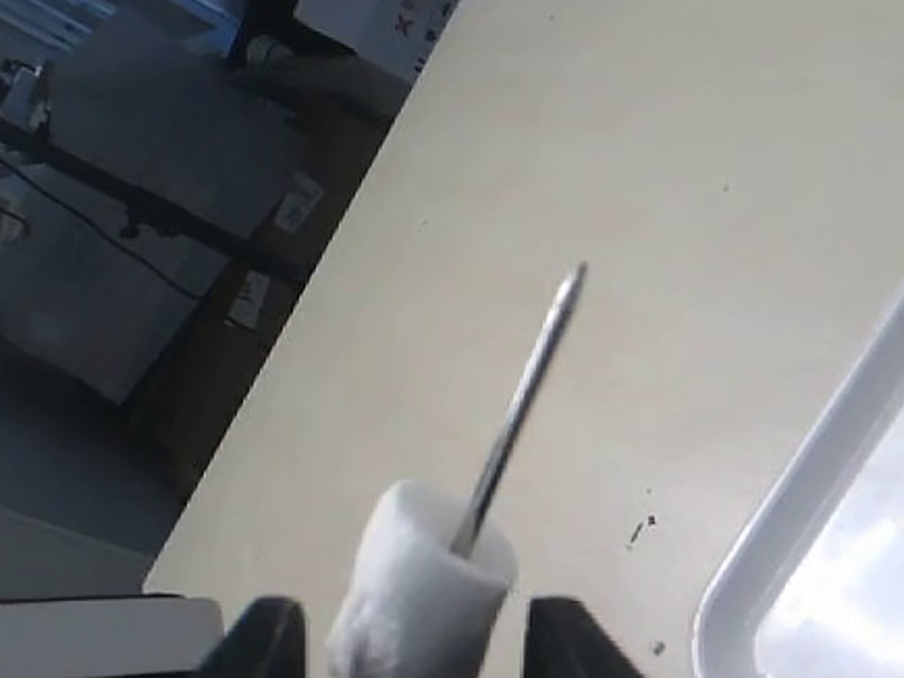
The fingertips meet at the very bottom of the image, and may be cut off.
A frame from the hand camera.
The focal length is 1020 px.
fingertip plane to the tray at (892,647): 13.6 cm
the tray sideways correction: 13.0 cm right
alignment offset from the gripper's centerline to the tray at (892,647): 13.0 cm right; 9.0 cm down
